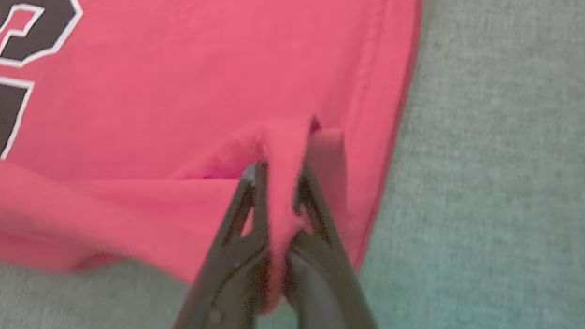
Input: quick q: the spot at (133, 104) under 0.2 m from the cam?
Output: yes
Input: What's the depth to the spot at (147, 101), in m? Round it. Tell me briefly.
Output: It's about 0.17 m away.
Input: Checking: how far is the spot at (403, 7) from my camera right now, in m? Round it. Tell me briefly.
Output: It's 0.17 m away.
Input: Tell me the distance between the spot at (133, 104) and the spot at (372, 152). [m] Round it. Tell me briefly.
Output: They're about 0.09 m apart.
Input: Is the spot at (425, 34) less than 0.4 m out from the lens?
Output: yes
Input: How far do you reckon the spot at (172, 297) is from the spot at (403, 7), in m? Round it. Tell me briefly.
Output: Close to 0.13 m.
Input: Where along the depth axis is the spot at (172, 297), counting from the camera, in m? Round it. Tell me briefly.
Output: Looks like 0.15 m.
